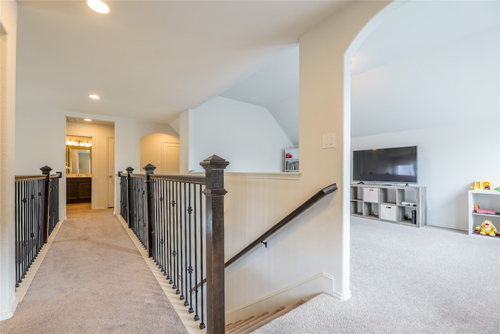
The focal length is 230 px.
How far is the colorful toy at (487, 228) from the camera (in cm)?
348.0
